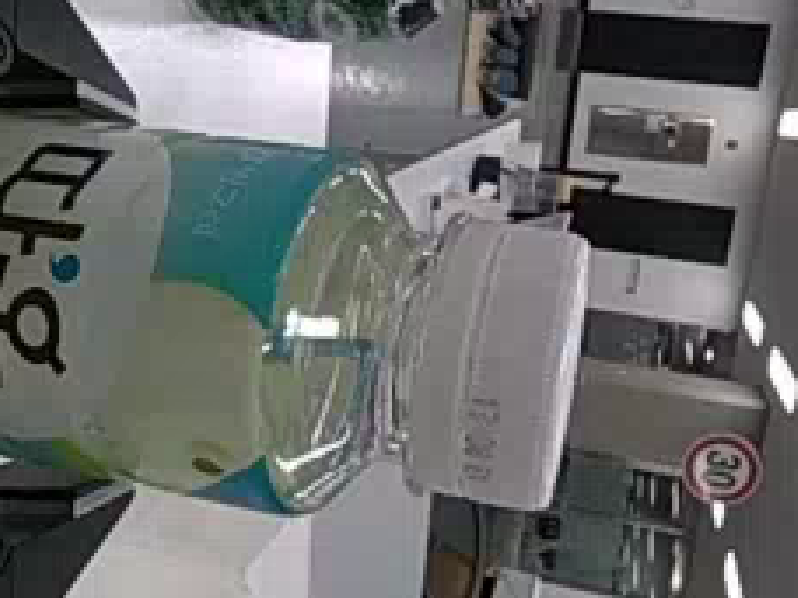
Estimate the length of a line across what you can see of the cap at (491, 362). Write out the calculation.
Actual span ≈ 3.9 cm
Edges: (474, 497), (509, 220)
Span in the image = sqrt((509 - 474)^2 + (497 - 220)^2) = 279 px
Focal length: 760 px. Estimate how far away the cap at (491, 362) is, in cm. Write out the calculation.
Distance = focal length * actual span / span in the image = 760 * 3.9 / 279 = 10.6 cm
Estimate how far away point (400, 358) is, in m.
0.103
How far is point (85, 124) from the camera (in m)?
0.119
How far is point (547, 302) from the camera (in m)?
0.101
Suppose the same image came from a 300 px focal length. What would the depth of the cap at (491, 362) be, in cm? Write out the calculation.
Distance = focal length * actual span / span in the image = 300 * 3.9 / 279 = 4.2 cm
